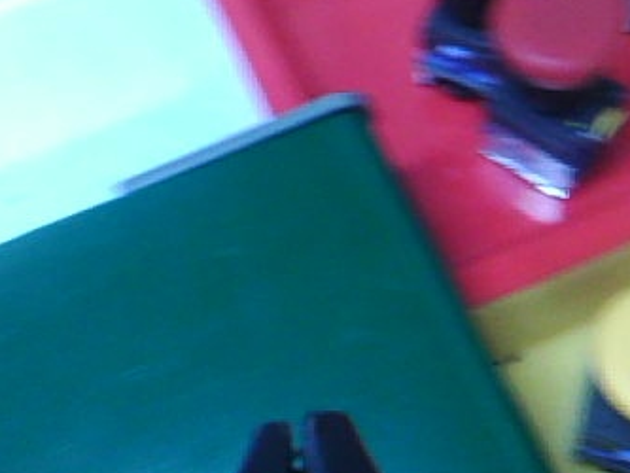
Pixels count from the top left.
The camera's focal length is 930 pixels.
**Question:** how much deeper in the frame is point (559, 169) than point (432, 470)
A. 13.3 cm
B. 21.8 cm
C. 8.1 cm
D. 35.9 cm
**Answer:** C. 8.1 cm

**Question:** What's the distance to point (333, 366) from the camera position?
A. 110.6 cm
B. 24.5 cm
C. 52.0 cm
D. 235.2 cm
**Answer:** B. 24.5 cm

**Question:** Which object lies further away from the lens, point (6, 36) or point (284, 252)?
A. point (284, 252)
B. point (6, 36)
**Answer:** B. point (6, 36)

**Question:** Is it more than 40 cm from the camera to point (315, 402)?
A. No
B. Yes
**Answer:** A. No

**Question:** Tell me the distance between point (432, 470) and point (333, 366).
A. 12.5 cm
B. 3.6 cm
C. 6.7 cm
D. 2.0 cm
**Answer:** B. 3.6 cm

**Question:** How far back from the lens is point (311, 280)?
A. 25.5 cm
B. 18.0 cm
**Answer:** A. 25.5 cm

